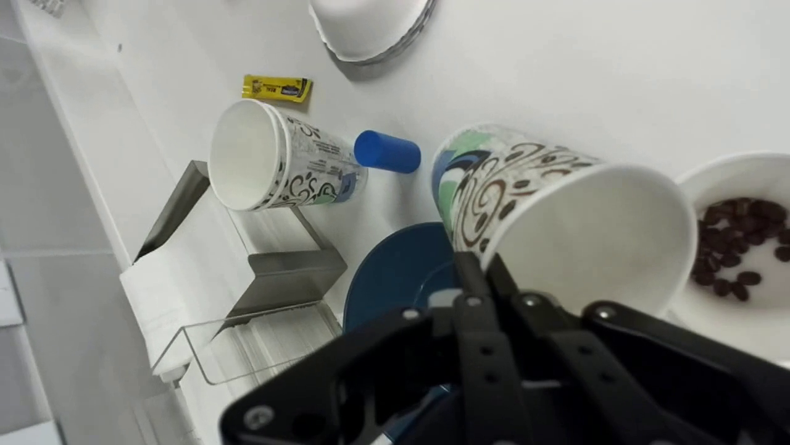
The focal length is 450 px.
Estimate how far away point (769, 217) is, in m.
0.255
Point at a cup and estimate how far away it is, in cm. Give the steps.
Pixel: (281, 164)
Opposite edges: (282, 113), (291, 206)
Size in pixels = sqrt((291 - 282)^2 + (206 - 113)^2) = 93 px
Real size ≈ 7.5 cm
Distance from the camera = focal length * real size / size in pixels = 450 * 7.5 / 93 = 36.3 cm
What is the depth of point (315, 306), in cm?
48.0
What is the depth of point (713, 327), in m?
0.264
